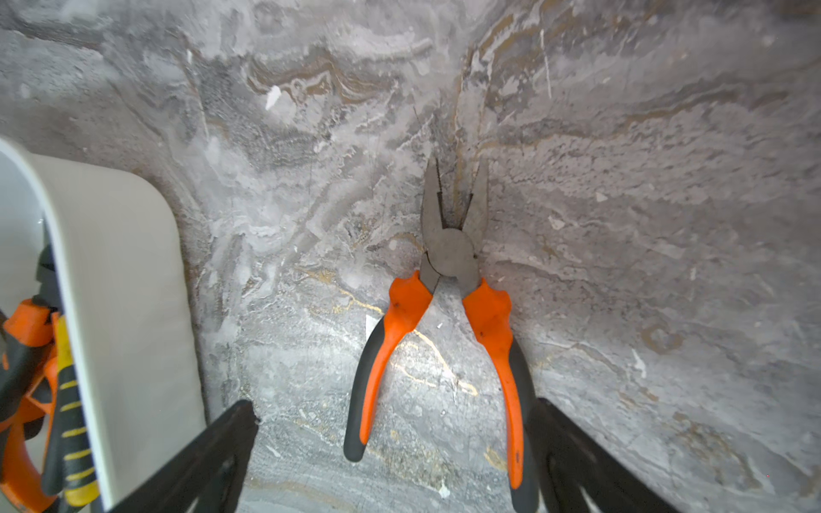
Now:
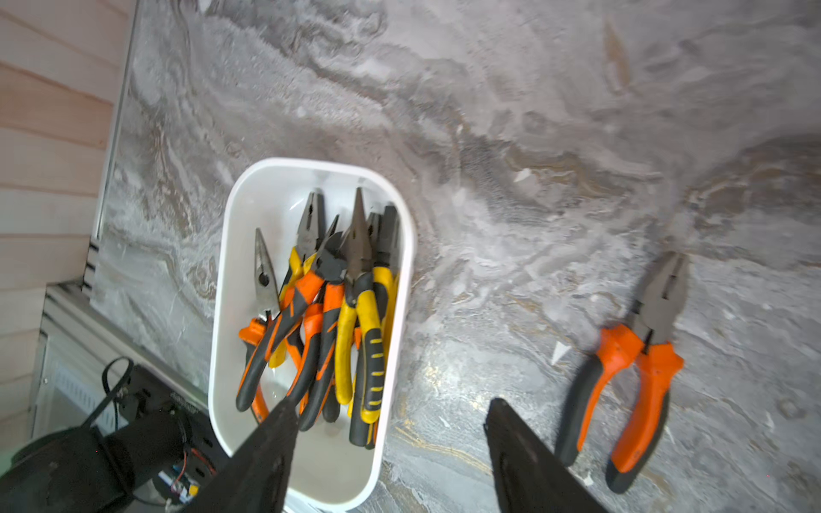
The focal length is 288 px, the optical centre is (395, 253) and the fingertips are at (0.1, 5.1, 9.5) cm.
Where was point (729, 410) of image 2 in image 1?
[585, 359]
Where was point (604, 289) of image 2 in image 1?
[402, 228]
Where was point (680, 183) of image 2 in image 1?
[456, 47]
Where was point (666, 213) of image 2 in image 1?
[449, 98]
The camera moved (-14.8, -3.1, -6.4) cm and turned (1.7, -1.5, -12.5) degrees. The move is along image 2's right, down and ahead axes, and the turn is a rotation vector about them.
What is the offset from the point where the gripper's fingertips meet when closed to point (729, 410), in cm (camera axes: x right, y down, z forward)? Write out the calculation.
Same point in image 1: (585, 359)
Lens distortion: small
With the camera's turn undone = (585, 359) rotated by (-1.7, 1.5, 12.5) degrees = (569, 412)
Shift in x = 569 − 729 = -160 px
Pixels from centre = 569 − 395 = 174 px
Depth = (focal length × move right − pixels from centre × move ahead) / shift = (288 × (-14.8) − 174 × (-6.4)) / (-160) = (-4262.4 − (-1113.6)) / (-160) = -3148.8 / (-160) = 19.7 cm
Right of the camera ≈ 23.0 cm
Down from the camera ≈ 10.1 cm
From the fingertips = (right, down, depth) − fingertips = (23.0, 10.1, 19.7) − (0.1, 5.1, 9.5) = (22.9, 5.0, 10.2) cm
Would the fingertips close on that exact spot? no
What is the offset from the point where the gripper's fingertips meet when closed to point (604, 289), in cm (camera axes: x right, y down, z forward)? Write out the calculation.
Same point in image 1: (402, 228)
Lens distortion: small
With the camera's turn undone = (402, 228) rotated by (-1.7, 1.5, 12.5) degrees = (414, 239)
Shift in x = 414 − 604 = -190 px
Pixels from centre = 414 − 395 = 19 px
Depth = (focal length × move right − pixels from centre × move ahead) / shift = (288 × (-14.8) − 19 × (-6.4)) / (-190) = (-4262.4 − (-121.6)) / (-190) = -4140.8 / (-190) = 21.8 cm
Right of the camera ≈ 16.0 cm
Down from the camera ≈ 2.5 cm
From the fingertips = (right, down, depth) − fingertips = (16.0, 2.5, 21.8) − (0.1, 5.1, 9.5) = (15.9, -2.6, 12.3) cm
Would the fingertips close on that exact spot? no
